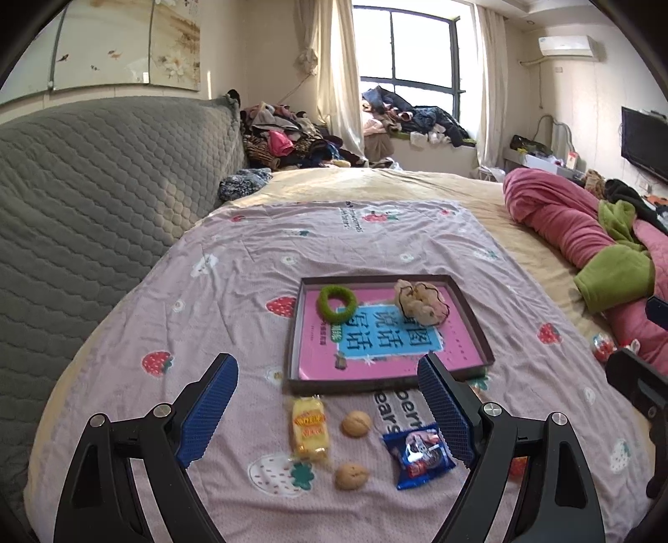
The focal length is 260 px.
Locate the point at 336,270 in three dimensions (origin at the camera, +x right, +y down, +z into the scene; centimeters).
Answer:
(1.4, -3.3, 55.6)

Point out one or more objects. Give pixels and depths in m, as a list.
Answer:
- tray (292, 334): 0.396 m

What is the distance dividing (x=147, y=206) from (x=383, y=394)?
0.834 m

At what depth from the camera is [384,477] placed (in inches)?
9.04

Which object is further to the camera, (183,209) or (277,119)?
(277,119)

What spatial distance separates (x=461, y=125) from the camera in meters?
2.624

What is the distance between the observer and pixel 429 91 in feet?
8.248

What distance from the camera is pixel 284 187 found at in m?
1.211

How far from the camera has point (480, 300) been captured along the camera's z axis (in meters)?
0.465

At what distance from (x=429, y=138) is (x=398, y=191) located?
1.907m

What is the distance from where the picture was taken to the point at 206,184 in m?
1.017

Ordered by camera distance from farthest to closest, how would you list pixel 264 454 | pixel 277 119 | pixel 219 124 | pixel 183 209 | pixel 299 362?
pixel 277 119 → pixel 219 124 → pixel 183 209 → pixel 299 362 → pixel 264 454

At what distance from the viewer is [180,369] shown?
1.141 ft

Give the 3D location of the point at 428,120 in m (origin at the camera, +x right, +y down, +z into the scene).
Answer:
(1.101, -1.846, 2.296)

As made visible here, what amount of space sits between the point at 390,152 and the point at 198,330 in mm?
2685

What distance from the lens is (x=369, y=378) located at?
0.318 metres

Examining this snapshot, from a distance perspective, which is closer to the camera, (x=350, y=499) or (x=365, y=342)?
(x=350, y=499)

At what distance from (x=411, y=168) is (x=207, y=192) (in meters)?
2.317
